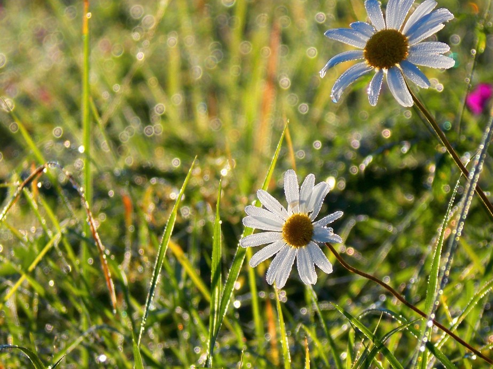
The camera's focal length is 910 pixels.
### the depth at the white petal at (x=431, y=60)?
0.271m

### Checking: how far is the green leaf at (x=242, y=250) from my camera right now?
0.314m

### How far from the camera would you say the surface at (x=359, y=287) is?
0.388m

